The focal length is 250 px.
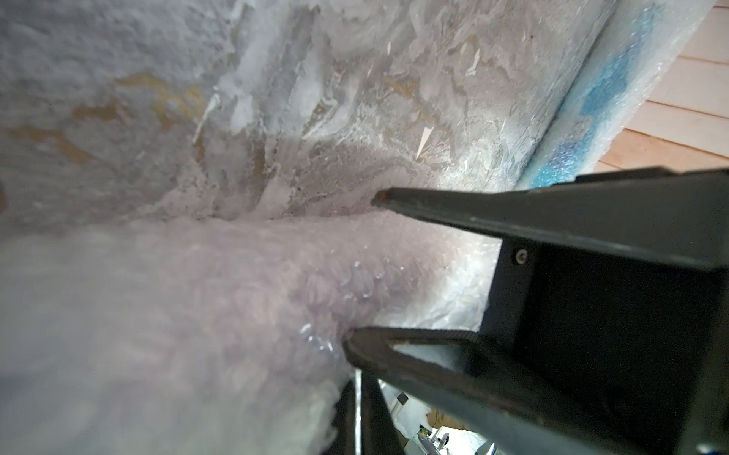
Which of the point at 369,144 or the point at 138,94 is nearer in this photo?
the point at 138,94

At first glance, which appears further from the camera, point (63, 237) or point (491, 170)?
point (491, 170)

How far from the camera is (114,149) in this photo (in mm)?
63

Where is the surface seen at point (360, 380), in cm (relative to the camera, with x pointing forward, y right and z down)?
(8.5, 0.1, 4.6)

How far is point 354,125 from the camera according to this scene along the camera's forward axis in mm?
111

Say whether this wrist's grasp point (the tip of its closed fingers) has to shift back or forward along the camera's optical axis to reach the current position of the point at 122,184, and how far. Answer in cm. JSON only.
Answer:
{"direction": "back", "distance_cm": 2.8}

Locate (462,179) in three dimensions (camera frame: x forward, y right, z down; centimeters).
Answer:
(22.9, 9.4, -4.5)

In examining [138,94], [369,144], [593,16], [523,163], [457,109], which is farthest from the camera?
[523,163]

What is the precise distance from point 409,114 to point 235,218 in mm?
97

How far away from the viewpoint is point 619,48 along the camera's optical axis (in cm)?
27.7

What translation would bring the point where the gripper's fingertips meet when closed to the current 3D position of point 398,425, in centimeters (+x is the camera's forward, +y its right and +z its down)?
(16.9, 4.2, 13.7)

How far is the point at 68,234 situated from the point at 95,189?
0.043ft

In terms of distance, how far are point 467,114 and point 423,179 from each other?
5.0cm

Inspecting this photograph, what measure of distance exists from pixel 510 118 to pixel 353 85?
19.6cm

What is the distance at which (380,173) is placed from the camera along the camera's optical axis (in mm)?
141

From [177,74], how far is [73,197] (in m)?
0.038

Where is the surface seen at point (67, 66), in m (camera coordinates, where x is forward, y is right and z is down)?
(0.052, -0.059, -0.032)

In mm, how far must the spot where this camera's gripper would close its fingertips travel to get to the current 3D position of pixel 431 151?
131

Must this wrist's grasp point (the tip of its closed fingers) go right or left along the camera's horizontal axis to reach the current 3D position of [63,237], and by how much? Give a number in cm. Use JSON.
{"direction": "left", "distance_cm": 7.5}

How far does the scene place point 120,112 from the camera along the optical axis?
60 millimetres

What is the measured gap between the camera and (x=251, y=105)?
7.9cm

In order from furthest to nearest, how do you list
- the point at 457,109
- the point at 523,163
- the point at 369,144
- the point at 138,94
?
the point at 523,163
the point at 457,109
the point at 369,144
the point at 138,94

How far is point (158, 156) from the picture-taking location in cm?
7.0

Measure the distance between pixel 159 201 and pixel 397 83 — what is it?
0.102m

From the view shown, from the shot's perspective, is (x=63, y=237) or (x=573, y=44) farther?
(x=573, y=44)

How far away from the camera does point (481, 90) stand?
171 millimetres

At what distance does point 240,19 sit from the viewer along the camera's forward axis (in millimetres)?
67
